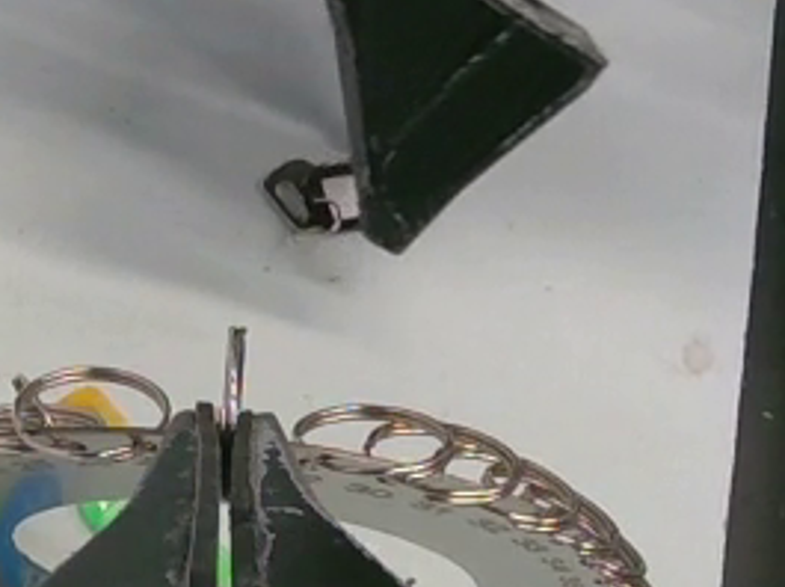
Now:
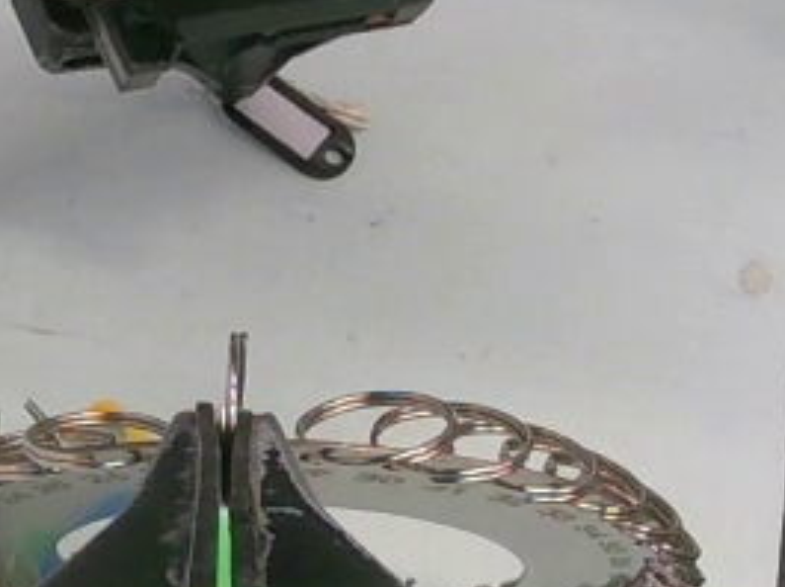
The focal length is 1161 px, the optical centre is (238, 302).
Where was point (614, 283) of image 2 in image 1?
[566, 354]
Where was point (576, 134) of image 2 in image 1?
[532, 200]
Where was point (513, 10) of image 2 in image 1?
hidden
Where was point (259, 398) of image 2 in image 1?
hidden
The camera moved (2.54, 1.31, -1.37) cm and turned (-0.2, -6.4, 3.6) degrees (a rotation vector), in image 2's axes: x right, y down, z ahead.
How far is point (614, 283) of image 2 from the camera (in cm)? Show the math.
Same point in image 1: (566, 354)
Lens distortion: small
Without the rotation = (566, 354) rotated by (0.2, 6.4, -3.6) degrees = (714, 326)
Parallax in x = 714 − 614 = 100 px
Pixels from centre = 714 − 238 = 476 px
Depth = (focal length × move right − pixels from centre × move ahead) / parallax = (1161 × 2.54 − 476 × (-1.37)) / 100 = (2948.94 − (-652.12)) / 100 = 3601.06 / 100 = 36.0 cm
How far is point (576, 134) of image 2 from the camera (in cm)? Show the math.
Same point in image 1: (532, 200)
Lens distortion: small
Without the rotation = (532, 200) rotated by (0.2, 6.4, -3.6) degrees = (667, 169)
Parallax in x = 667 − 576 = 91 px
Pixels from centre = 667 − 238 = 429 px
Depth = (focal length × move right − pixels from centre × move ahead) / parallax = (1161 × 2.54 − 429 × (-1.37)) / 91 = (2948.94 − (-587.73)) / 91 = 3536.67 / 91 = 38.9 cm
